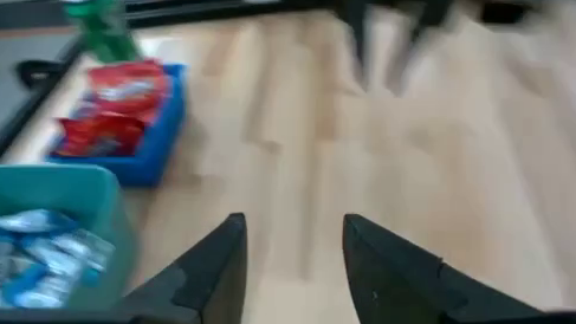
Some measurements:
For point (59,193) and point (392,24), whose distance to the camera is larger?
point (392,24)

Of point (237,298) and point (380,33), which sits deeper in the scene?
point (380,33)

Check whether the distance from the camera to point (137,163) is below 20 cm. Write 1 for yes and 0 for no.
0

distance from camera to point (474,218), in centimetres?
32.6

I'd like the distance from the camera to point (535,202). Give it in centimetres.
32.8

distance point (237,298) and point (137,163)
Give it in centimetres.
29.8

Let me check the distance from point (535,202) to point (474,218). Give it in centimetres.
5.1

